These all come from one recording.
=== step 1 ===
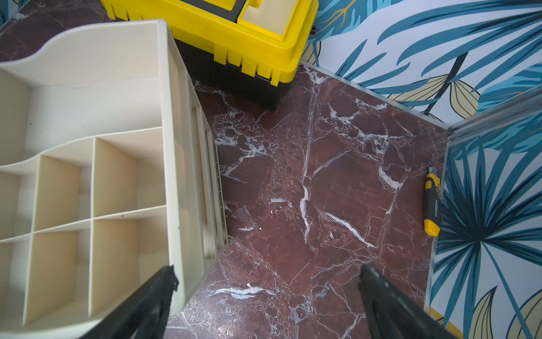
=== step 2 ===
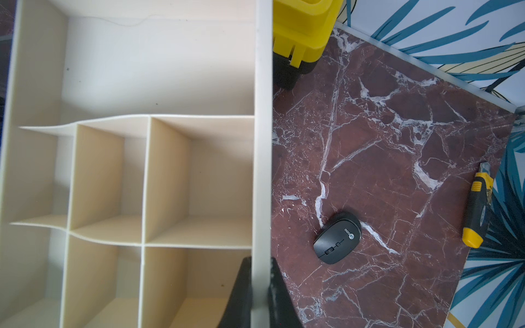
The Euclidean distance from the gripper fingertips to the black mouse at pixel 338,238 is 29cm.
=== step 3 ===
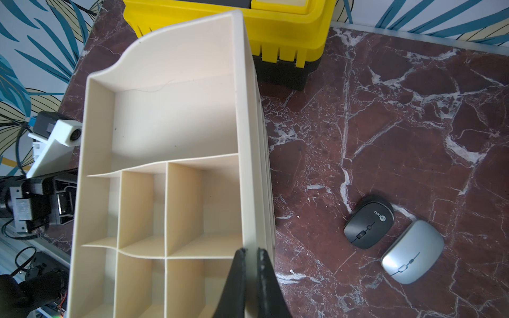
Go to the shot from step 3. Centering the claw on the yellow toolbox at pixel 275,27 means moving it 3cm right and 13cm up.
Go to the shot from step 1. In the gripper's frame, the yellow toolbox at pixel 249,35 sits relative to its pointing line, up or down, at 13cm up.
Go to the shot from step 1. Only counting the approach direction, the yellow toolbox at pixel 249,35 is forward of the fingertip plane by 29cm.
